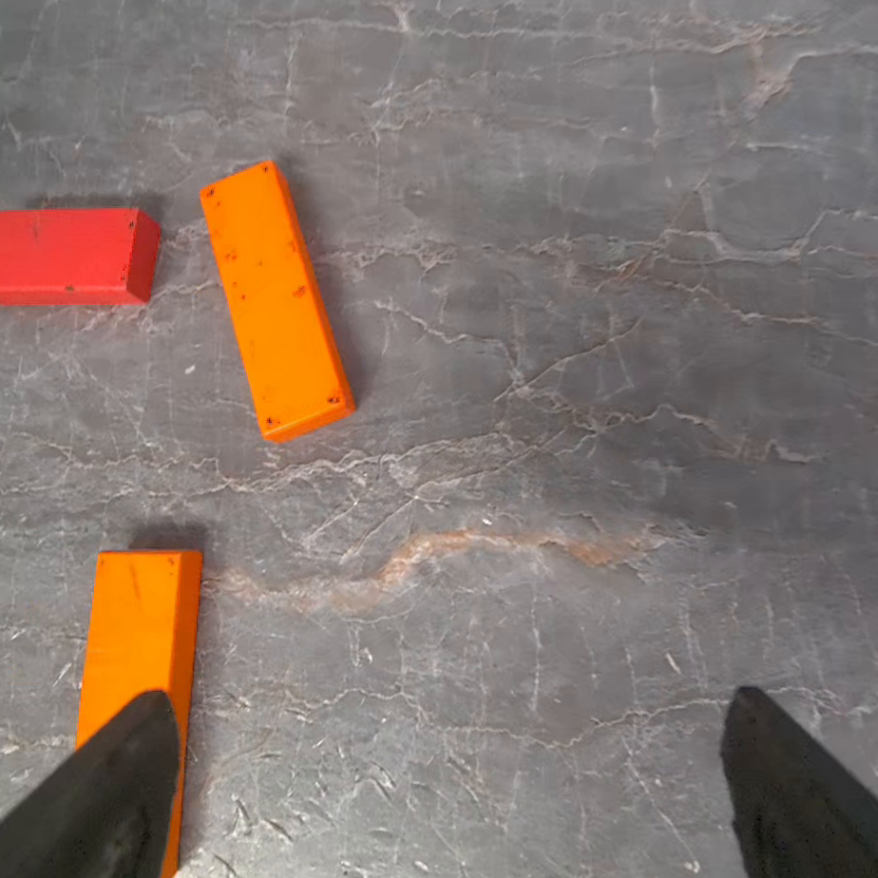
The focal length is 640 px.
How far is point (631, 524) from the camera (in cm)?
20.4
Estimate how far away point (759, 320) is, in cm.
21.3
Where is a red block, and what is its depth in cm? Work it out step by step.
Pixel: (51, 256)
Edges: (66, 209), (66, 303)
Size in pixels = 303 - 209 = 94 px
Actual size ~ 3.3 cm
Depth = focal length * actual size / size in pixels = 640 * 3.3 / 94 = 22.5 cm
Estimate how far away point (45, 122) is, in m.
0.266
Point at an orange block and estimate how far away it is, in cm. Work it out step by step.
Pixel: (298, 386)
Edges: (232, 175), (311, 429)
Size in pixels = sqrt((311 - 232)**2 + (429 - 175)**2) = 266 px
Actual size ~ 9.4 cm
Depth = focal length * actual size / size in pixels = 640 * 9.4 / 266 = 22.6 cm
